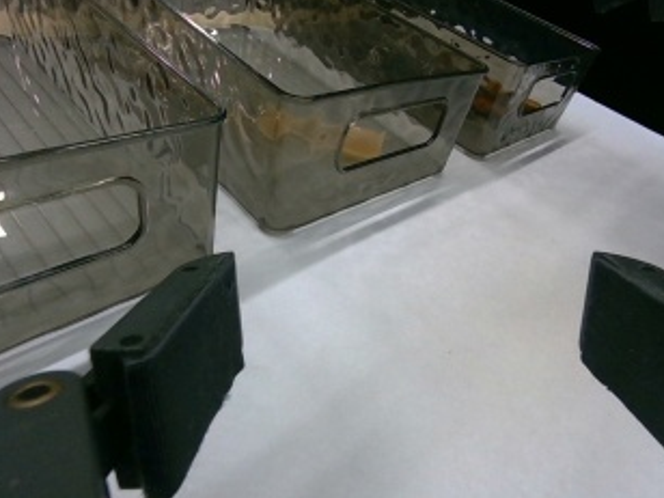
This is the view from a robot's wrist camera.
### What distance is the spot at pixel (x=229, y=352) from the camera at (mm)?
Roughly 97 millimetres.

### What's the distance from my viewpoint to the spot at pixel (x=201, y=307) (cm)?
Somewhere near 8.3 centimetres.

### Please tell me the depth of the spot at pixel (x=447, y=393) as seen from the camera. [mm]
The camera is 192 millimetres from the spot at pixel (x=447, y=393).

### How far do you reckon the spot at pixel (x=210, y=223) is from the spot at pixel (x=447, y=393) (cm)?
Roughly 12.1 centimetres.

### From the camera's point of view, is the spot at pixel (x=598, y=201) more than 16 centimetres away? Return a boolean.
true

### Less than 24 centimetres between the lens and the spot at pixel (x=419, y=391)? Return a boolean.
true

